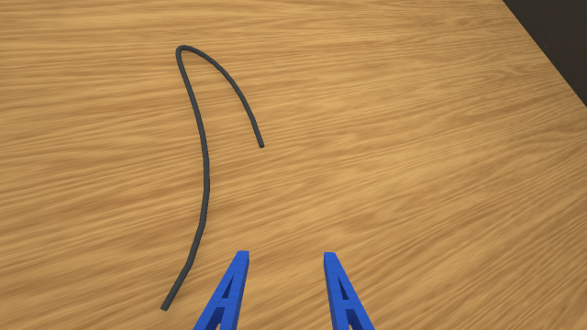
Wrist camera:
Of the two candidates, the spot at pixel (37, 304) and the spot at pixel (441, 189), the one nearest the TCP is the spot at pixel (37, 304).
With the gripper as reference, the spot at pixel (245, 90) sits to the left.
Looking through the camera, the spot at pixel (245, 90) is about 251 millimetres away.
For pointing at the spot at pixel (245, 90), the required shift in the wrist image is up.
